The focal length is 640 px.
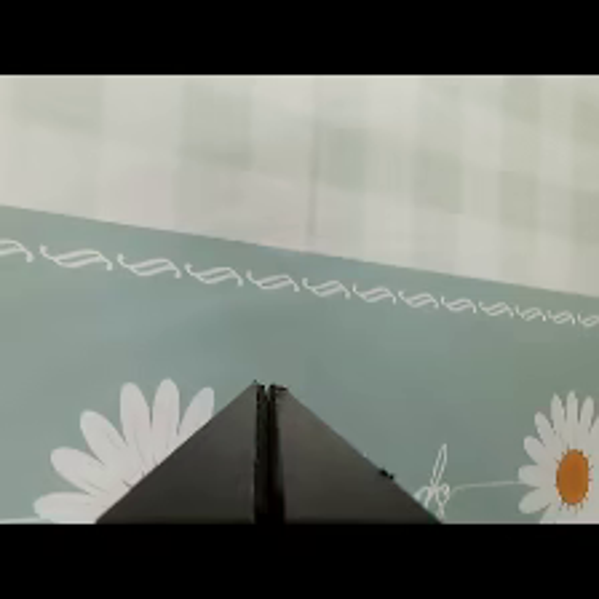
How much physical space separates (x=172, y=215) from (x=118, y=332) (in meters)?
0.064

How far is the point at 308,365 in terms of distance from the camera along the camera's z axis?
354mm

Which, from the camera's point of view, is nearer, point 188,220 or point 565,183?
point 188,220

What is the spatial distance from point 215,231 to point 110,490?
136 millimetres

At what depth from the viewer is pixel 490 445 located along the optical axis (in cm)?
42.4

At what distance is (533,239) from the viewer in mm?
459

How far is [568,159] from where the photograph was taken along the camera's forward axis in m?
0.486

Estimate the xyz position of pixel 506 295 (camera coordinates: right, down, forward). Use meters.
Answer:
(0.156, -0.010, 0.441)

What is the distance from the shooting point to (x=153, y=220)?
312mm

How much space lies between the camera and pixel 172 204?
31.8 cm

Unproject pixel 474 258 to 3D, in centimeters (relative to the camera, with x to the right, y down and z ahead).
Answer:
(13.0, -3.5, 42.6)

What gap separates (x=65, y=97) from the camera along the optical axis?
29.5 cm

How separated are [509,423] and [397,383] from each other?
103 millimetres

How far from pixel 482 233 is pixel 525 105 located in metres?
0.110

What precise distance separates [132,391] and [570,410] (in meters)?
0.329

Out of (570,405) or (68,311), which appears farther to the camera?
(570,405)

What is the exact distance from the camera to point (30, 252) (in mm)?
282

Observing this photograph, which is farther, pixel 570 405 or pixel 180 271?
pixel 570 405

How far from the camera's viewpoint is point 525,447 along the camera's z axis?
0.441m

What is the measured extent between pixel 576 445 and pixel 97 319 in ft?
1.179

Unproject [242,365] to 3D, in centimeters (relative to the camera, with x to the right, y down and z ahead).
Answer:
(-1.9, 2.8, 33.3)
